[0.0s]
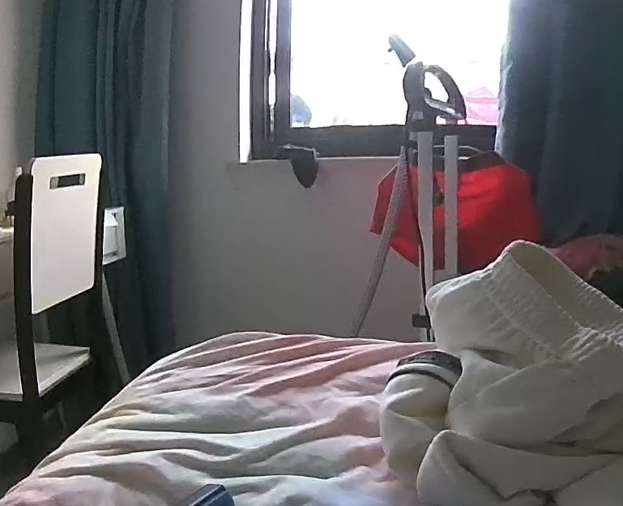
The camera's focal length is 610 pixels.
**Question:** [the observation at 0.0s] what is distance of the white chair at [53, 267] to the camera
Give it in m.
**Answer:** Around 1.37 meters.

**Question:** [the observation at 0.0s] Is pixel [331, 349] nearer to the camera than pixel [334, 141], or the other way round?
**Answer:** Closer: pixel [331, 349]

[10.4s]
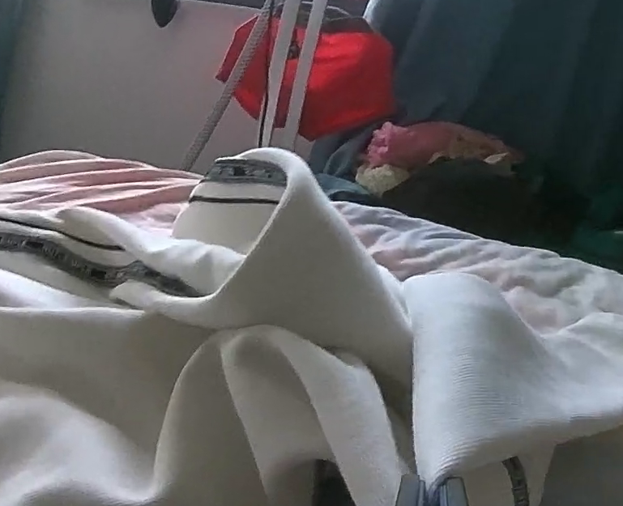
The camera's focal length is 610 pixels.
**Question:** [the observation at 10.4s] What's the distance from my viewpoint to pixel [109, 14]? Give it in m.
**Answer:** 1.64 meters from the camera.

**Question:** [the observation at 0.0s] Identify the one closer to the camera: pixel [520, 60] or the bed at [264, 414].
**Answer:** It's the bed at [264, 414].

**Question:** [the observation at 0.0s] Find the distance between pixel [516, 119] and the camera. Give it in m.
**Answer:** I'd say 1.58 meters.

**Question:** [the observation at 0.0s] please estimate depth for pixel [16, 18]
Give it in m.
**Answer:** Approximately 1.79 meters.

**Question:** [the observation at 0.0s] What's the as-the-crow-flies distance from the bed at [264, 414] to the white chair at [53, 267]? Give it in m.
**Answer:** Around 0.98 meters, point to point.

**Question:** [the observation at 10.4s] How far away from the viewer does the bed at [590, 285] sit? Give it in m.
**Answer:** Somewhere near 0.68 meters.

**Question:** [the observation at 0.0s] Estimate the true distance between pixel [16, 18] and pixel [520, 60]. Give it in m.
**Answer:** approx 1.63 meters

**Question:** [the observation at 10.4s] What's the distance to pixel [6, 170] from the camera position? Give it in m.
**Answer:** The depth is 0.62 meters.

